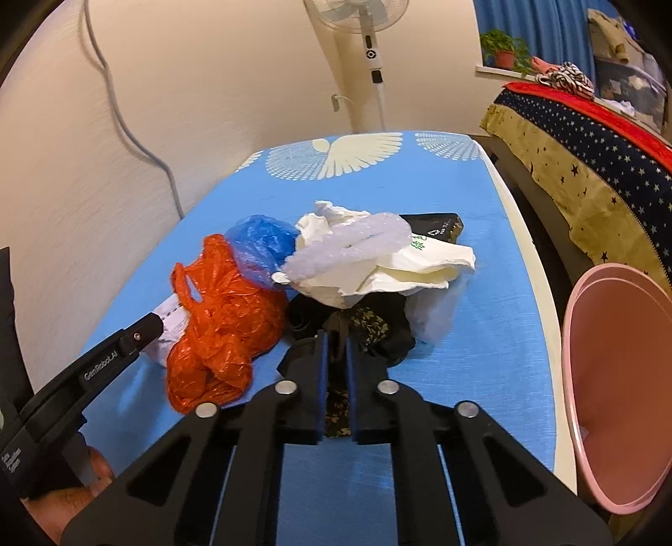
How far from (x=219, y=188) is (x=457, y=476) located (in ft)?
1.622

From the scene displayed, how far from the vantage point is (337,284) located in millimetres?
128

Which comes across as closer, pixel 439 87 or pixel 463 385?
pixel 463 385

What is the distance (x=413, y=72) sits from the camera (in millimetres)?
1002

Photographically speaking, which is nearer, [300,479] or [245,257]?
[300,479]

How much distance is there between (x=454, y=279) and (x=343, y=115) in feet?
4.406

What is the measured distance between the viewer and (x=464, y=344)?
145 mm

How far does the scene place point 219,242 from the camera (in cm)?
18.4

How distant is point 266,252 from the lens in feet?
0.580

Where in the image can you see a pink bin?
(618, 378)

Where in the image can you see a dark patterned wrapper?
[338, 403]

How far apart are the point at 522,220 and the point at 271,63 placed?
733mm

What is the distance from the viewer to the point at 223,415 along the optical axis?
0.065 meters

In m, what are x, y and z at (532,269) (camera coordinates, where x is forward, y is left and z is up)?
(0.169, -0.164, 0.006)

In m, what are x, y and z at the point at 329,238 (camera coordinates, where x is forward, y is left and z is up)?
(0.136, 0.003, 0.020)

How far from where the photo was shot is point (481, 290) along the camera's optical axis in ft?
0.551

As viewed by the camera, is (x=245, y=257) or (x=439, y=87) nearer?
(x=245, y=257)

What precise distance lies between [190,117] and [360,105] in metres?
1.183

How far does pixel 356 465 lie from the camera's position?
10.9 centimetres
